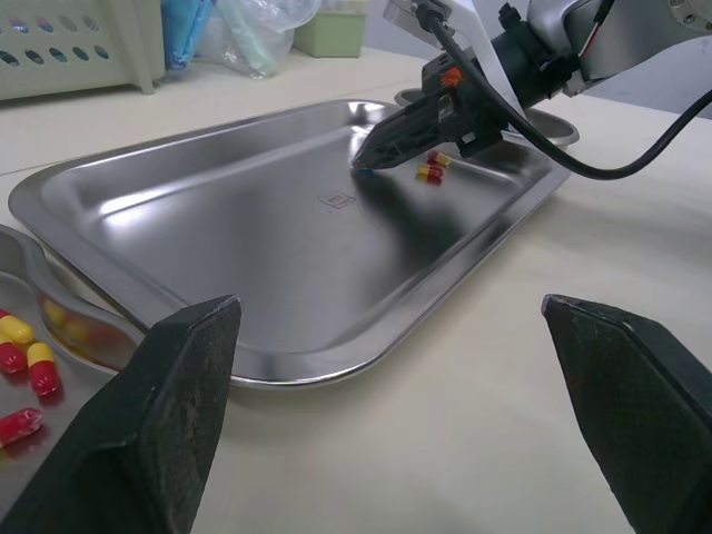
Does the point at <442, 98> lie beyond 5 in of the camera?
yes
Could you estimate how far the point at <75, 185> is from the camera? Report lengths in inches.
about 8.8 in
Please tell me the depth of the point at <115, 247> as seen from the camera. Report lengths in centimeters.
about 20.7 cm
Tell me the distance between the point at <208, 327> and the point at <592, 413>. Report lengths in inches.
about 2.9 in
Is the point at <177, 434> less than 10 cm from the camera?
yes
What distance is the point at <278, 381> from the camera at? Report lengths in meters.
about 0.119 m
